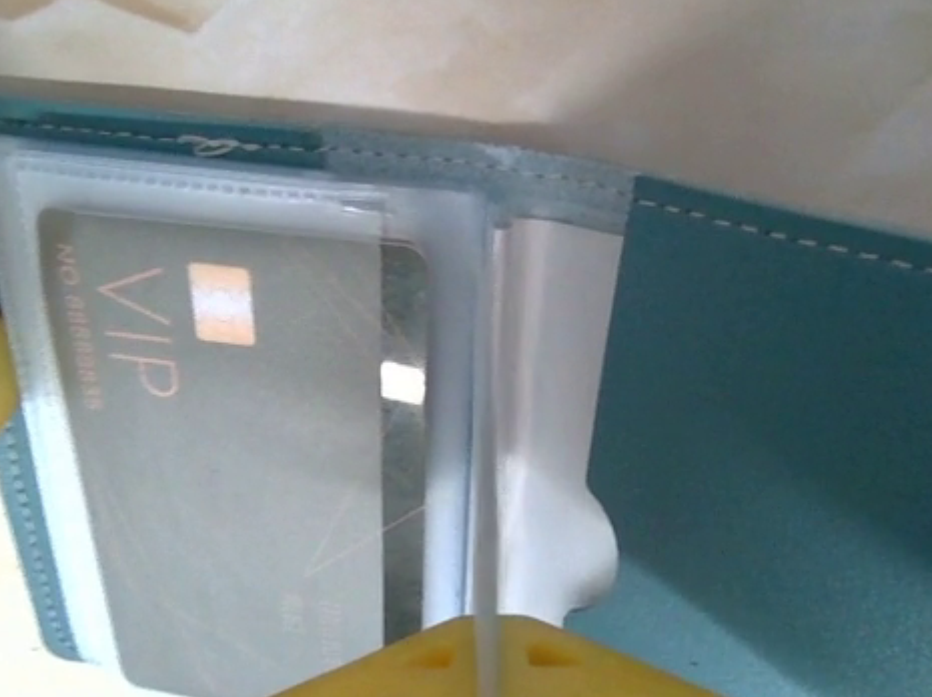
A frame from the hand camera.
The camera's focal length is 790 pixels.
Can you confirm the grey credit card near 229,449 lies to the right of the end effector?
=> no
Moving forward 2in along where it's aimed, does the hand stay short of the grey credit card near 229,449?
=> no
